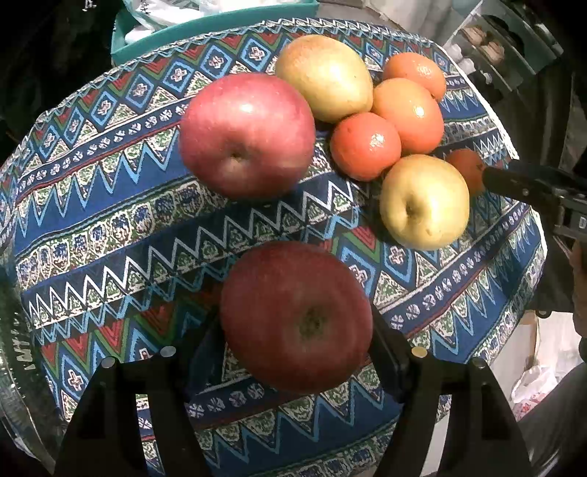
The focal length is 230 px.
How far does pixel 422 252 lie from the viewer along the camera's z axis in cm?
15.3

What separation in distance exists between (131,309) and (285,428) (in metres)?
0.122

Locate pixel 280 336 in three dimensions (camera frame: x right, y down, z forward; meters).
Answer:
(-0.004, 0.030, 0.072)

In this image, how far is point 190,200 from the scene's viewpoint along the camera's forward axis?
0.433 ft

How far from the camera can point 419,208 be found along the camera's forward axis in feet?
0.338

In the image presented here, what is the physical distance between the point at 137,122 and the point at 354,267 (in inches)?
7.84

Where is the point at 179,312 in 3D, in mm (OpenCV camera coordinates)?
(-67, 38, 119)

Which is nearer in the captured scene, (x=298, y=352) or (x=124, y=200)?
(x=298, y=352)

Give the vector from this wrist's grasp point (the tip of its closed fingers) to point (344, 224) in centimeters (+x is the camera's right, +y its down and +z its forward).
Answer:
(3.5, -5.1, 1.7)

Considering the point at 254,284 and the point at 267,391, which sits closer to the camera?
the point at 254,284

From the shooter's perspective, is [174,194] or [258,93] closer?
[258,93]

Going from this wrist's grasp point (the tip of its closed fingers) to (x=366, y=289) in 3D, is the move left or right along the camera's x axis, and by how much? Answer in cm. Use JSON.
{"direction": "right", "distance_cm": 4.9}

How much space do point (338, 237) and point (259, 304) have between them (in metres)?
0.084

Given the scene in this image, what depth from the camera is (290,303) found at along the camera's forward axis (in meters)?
0.076

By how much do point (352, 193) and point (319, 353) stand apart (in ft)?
0.372

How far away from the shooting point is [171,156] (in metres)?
0.132

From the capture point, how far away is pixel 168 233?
125mm

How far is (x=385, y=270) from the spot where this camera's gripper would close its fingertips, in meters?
0.069

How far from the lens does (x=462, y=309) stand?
14.0 centimetres

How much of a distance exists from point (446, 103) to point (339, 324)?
1.001 ft

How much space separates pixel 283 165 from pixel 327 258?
46 millimetres

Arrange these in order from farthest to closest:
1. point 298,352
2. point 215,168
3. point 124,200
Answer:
point 124,200
point 215,168
point 298,352

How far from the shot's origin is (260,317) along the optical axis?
0.075 m

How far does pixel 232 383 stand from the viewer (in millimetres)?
115

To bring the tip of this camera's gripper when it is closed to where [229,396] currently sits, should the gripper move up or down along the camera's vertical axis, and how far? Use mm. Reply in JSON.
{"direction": "down", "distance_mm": 56}

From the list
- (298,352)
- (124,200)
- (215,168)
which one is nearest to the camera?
(298,352)

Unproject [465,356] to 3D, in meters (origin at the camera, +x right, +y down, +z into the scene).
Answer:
(0.135, 0.085, 0.122)
